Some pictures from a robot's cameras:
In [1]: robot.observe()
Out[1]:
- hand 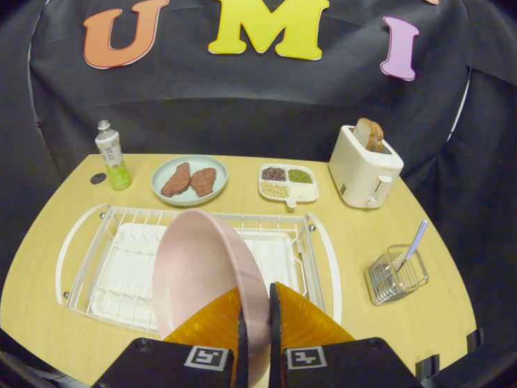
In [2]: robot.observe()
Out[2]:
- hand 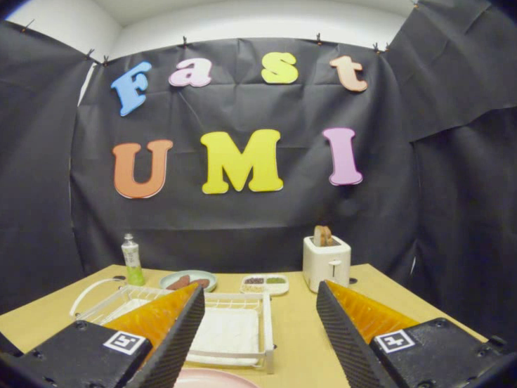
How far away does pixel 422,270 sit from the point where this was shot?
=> About 850 mm
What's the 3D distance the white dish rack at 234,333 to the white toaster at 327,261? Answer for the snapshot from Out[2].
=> About 352 mm
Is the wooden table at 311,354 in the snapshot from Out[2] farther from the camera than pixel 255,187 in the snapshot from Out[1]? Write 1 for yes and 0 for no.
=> 0
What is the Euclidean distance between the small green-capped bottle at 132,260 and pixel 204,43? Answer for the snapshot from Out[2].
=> About 1314 mm
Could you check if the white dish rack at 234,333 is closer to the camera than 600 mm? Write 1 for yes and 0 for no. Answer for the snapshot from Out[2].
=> 1
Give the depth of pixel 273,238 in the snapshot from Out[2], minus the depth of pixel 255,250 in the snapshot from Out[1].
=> 506 mm
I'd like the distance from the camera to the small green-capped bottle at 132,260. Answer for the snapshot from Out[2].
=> About 659 mm
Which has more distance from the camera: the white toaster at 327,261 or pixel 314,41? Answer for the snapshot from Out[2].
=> Pixel 314,41
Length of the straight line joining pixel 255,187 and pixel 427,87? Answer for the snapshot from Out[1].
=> About 825 mm
